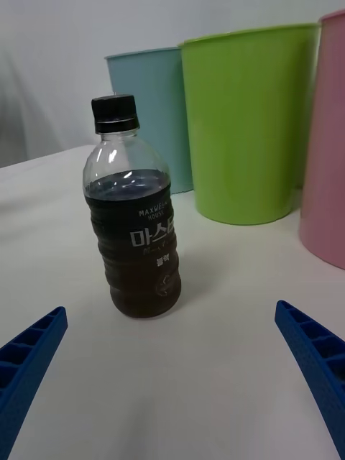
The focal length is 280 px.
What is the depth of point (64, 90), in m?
0.92
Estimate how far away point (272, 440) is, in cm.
16.4
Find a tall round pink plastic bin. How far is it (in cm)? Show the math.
Location: (323, 214)
Edge pixels: (322, 18), (322, 259)
Apparent size = 259 − 18 = 241 px
Real size ≈ 22.3 cm
Depth = focal length × real size ÷ apparent size = 280 × 22.3 ÷ 241 = 25.9 cm
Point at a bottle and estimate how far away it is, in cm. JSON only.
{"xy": [127, 194], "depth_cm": 19.4}
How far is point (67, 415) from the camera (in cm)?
18.9
